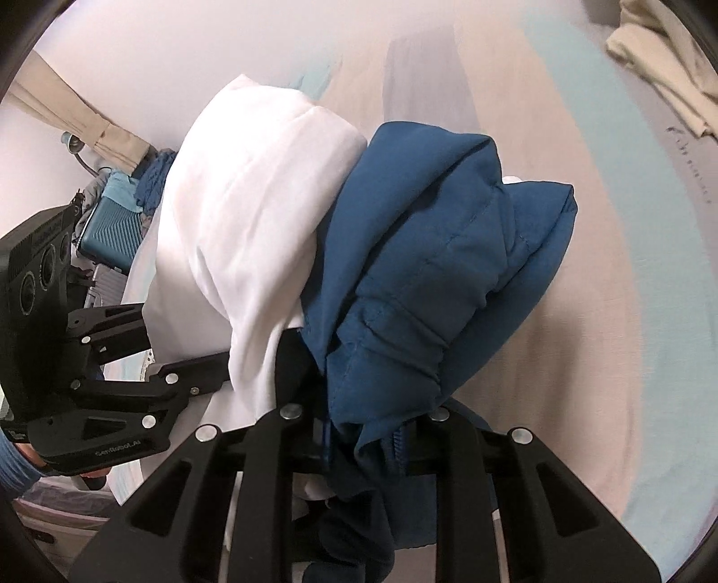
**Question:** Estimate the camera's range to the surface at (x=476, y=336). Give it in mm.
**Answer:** About 94 millimeters

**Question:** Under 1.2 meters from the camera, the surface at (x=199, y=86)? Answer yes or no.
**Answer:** Yes

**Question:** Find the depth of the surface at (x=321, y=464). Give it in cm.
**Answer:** About 6.9 centimeters

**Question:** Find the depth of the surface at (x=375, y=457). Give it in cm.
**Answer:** About 8.3 centimeters

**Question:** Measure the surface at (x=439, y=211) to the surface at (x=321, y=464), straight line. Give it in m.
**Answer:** About 0.084 meters

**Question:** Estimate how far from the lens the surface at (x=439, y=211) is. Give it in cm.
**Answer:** About 8.0 centimeters

